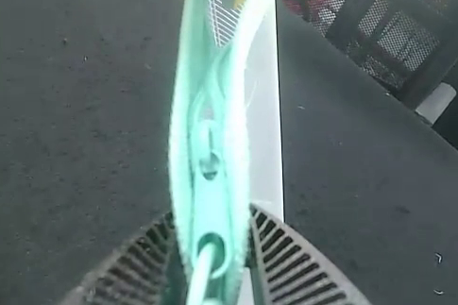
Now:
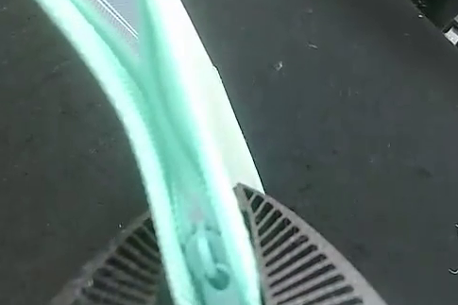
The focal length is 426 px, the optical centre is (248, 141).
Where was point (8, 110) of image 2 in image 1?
[48, 127]
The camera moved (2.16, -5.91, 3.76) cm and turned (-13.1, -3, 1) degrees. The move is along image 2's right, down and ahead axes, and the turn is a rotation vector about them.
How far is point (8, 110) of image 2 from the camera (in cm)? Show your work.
Match in image 1: (48, 127)
Lens distortion: small
Corrected for the turn = (48, 127) rotated by (13.1, 3, -1) degrees = (68, 32)
Shift in y = 32 - 110 = -78 px
Pixels from centre = 32 - 141 = -109 px
Depth = (focal length · move down - pixels from centre · move ahead) / shift = (426 · (-5.91) - (-109) · 3.76) / (-78) = (-2517.66 - (-409.84)) / (-78) = -2107.82 / (-78) = 27.0 cm
